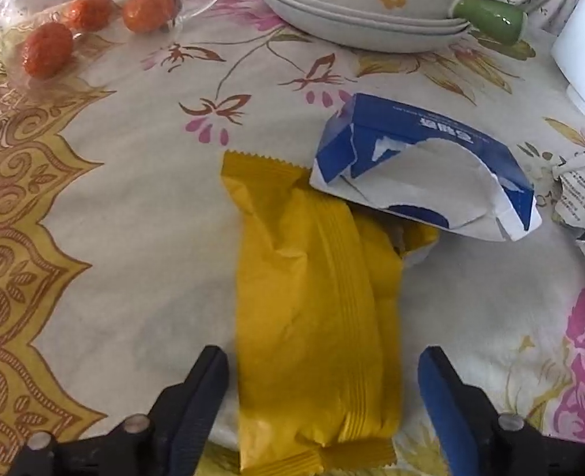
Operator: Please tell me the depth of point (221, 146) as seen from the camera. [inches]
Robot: Approximately 6.6 inches.
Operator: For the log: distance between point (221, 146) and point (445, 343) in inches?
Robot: Approximately 5.4 inches.
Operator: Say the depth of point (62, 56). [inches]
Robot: Approximately 7.5 inches.
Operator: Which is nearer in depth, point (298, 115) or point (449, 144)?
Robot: Point (449, 144).
